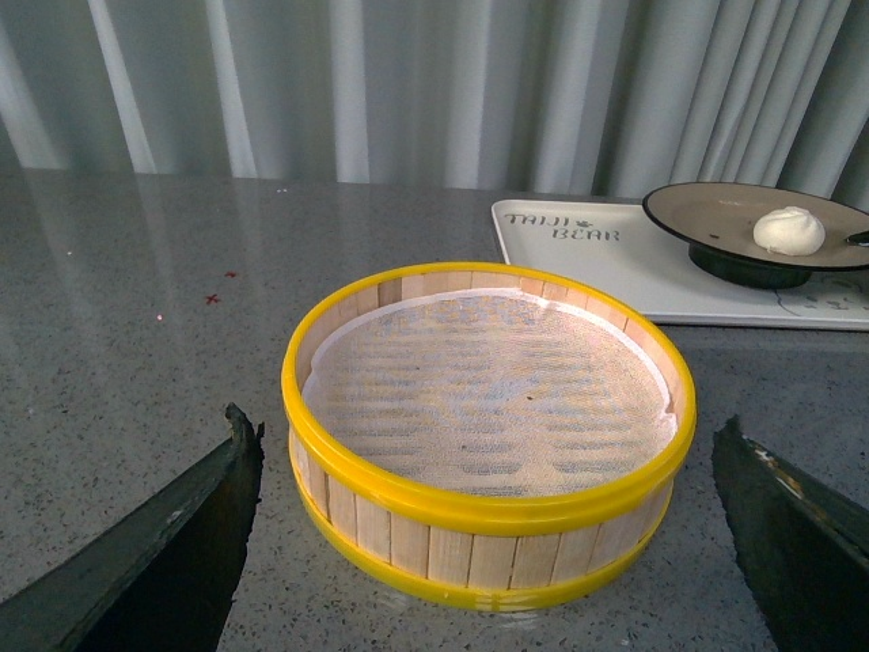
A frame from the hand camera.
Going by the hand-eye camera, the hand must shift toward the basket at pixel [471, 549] down.
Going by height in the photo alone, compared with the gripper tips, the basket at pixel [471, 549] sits lower.
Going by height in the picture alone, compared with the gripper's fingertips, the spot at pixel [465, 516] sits lower.
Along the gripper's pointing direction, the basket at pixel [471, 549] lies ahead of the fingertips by 7 cm.
